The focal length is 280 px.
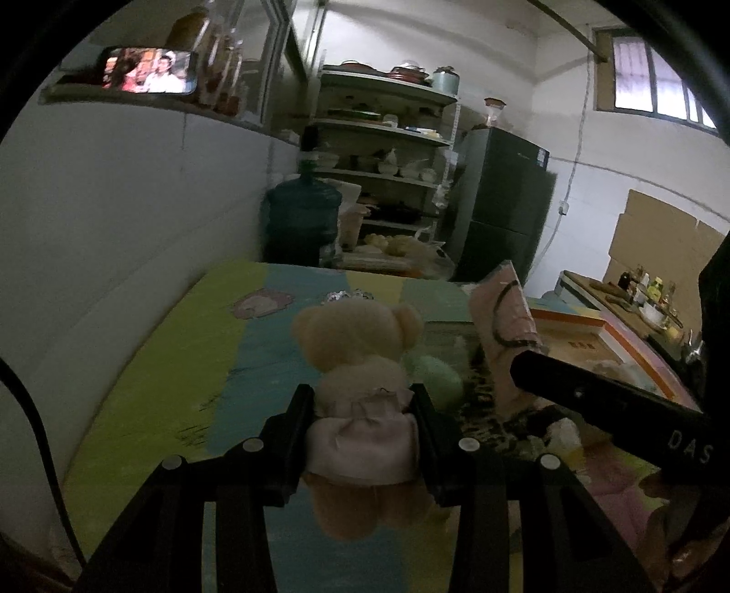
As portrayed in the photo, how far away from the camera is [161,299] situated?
29.7cm

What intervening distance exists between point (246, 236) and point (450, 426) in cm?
75.0

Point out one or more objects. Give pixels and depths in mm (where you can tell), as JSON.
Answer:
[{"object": "white wall", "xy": [114, 219]}, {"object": "water jug", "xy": [301, 219]}, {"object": "pale pink dress", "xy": [362, 449], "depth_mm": 83}]

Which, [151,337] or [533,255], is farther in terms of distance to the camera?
[533,255]

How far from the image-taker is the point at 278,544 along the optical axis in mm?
117

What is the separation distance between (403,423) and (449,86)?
86.32 inches

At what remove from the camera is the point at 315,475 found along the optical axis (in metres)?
0.082

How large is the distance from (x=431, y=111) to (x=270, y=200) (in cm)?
173.2

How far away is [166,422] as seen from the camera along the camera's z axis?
0.171 meters

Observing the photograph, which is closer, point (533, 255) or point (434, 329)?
point (434, 329)

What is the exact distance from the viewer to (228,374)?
0.232 meters

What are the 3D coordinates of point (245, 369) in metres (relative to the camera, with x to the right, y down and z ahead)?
(-0.109, 0.047, 0.241)

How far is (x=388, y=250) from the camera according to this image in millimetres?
1320

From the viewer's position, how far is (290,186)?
86.0 cm

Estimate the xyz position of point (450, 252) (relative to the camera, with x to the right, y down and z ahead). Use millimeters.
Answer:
(681, -506, 2052)

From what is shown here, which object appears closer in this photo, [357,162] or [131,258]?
[131,258]

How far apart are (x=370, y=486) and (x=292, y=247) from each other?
95.1cm

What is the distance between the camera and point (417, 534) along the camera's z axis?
13.4 centimetres
